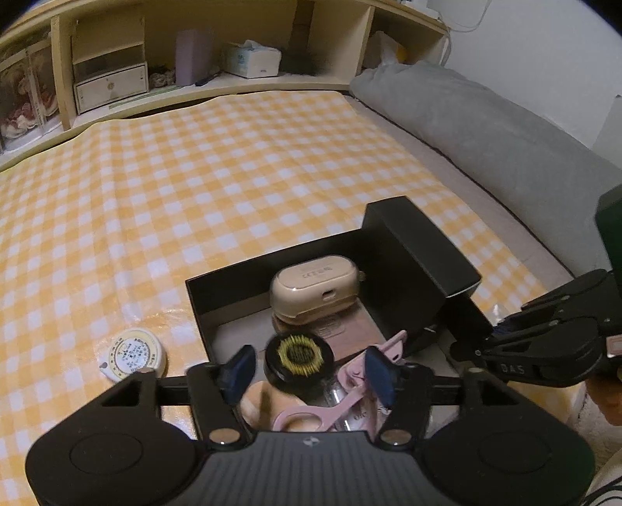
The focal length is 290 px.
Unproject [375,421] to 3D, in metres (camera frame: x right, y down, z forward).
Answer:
(0.046, 0.098, 0.187)

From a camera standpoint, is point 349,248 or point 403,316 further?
point 349,248

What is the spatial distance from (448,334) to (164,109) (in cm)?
60.5

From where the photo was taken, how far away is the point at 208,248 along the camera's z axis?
11.20 inches

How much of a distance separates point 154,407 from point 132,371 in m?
0.150

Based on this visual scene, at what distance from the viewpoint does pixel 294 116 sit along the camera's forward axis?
48.5 centimetres

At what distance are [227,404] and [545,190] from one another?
1.920 ft

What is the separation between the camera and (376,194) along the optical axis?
38.8 cm

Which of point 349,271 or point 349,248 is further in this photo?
point 349,248

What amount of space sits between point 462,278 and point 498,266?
0.779ft

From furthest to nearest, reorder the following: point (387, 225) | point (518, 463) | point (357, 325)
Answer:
1. point (357, 325)
2. point (387, 225)
3. point (518, 463)

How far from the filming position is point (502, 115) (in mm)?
453

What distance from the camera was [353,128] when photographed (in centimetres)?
50.3

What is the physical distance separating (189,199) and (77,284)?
0.166m

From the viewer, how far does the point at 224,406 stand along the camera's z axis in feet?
0.246

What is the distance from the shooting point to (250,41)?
489 mm

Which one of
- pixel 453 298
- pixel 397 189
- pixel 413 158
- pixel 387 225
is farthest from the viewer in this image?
pixel 413 158

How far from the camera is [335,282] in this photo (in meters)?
0.216

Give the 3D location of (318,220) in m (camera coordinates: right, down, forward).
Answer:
(0.010, -0.074, 0.331)

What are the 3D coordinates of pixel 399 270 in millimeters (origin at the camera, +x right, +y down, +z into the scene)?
(64, -10, 204)

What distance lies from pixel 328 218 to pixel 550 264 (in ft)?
1.358

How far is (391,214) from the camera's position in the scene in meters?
0.210

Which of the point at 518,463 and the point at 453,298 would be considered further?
the point at 453,298
